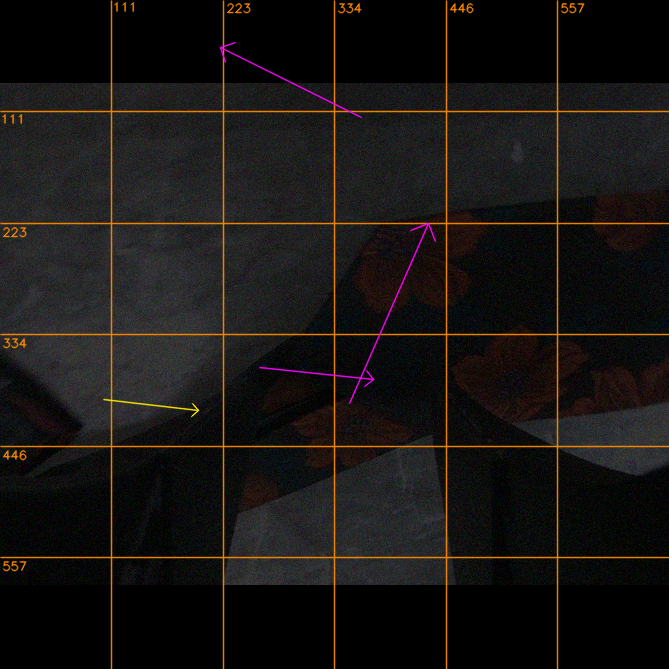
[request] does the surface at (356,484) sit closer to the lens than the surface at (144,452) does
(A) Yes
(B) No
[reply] (B) No
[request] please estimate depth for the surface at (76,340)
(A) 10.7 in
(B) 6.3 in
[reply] (B) 6.3 in
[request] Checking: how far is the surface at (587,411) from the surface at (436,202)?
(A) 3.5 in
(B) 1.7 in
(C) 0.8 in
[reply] (A) 3.5 in
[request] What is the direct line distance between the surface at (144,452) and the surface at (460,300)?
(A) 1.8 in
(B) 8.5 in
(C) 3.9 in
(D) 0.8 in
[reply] (C) 3.9 in
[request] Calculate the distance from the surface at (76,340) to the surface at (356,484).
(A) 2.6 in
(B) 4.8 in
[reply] (B) 4.8 in
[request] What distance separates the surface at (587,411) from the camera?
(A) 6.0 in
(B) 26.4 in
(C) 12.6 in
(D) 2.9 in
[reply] (A) 6.0 in
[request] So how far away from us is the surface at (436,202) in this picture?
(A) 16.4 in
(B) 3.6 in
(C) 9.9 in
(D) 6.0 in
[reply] (D) 6.0 in
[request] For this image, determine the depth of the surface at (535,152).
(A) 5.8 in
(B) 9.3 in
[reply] (A) 5.8 in
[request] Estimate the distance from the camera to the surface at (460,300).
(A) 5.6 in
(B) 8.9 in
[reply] (A) 5.6 in
